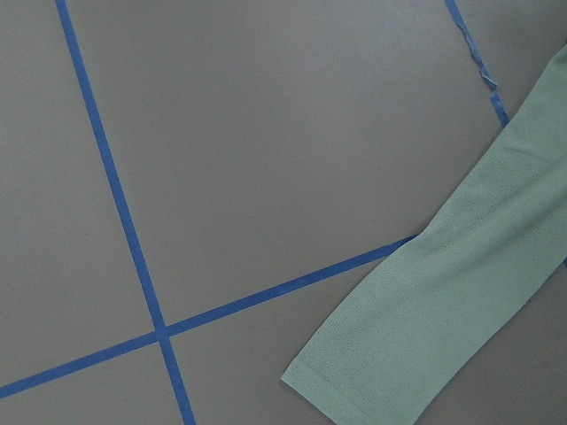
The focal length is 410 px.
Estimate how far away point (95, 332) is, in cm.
38.3
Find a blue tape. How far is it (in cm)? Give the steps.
Position in the image: (268, 294)
Endpoints: (169, 331), (405, 243)
Size in pixels = √((405 − 169)² + (331 − 243)²) = 252 px
Physical size ≈ 24.3 cm
Depth = focal length × physical size ÷ size in pixels = 410 × 24.3 ÷ 252 = 39.5 cm
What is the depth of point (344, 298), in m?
0.398
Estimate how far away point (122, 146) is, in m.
0.413
